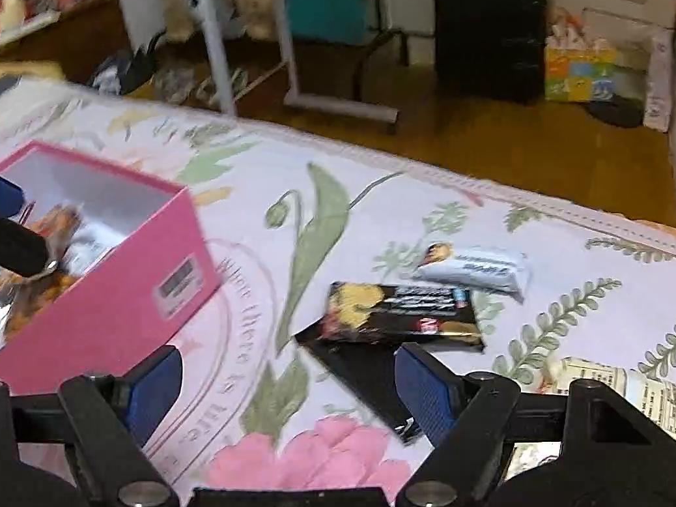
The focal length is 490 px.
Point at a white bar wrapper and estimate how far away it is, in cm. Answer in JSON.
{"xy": [479, 267], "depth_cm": 37.7}
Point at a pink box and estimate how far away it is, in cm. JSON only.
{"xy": [142, 291], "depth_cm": 36.6}
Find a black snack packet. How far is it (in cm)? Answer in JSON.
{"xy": [363, 367], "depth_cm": 34.4}
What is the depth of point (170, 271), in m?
0.384
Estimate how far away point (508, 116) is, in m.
1.393
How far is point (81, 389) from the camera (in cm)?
9.0
